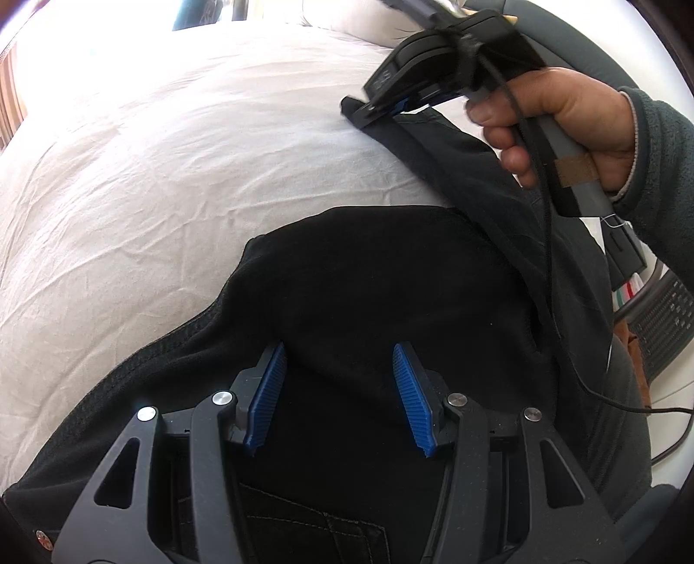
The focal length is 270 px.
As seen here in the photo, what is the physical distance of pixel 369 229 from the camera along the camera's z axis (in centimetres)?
15.8

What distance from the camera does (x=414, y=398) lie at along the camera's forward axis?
0.081 metres

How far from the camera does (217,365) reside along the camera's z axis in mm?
110

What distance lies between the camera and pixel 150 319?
0.389ft

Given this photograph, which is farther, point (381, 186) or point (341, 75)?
point (341, 75)

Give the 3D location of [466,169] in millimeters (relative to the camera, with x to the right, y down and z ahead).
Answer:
(131, -116, 239)

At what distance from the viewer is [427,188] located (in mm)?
230

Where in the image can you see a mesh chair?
(664, 321)

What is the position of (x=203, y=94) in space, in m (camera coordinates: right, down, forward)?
(-0.177, -0.244, 0.255)

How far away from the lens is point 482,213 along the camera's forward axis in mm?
192

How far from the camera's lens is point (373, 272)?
14.5 centimetres

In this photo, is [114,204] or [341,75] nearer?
[114,204]

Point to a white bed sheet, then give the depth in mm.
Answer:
[174,152], 187 mm

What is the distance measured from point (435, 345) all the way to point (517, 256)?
110 millimetres

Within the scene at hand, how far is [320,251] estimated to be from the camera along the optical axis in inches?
5.56

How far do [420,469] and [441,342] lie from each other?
7.2 cm

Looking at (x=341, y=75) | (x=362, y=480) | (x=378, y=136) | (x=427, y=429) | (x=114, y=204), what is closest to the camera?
(x=427, y=429)

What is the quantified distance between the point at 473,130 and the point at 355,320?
43.4cm

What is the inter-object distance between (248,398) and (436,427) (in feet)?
0.182
